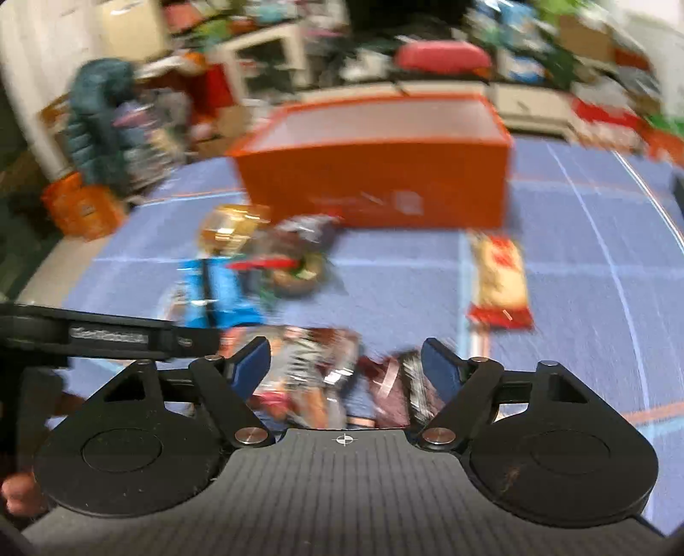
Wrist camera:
Camera-to-point at (233, 53) range? Answer in cm. Roughly is fine. Answer in a sentence.
=> The point at (233, 53) sits 148cm from the camera.
Which is the far one, the point at (377, 50) or the point at (395, 282)? Answer in a sentence.
=> Of the point at (377, 50) and the point at (395, 282), the more remote from the camera is the point at (377, 50).
Pick the nearer of the point at (358, 397) and the point at (343, 151). Answer in a sentence.
=> The point at (358, 397) and the point at (343, 151) differ in depth, and the closer of them is the point at (358, 397).
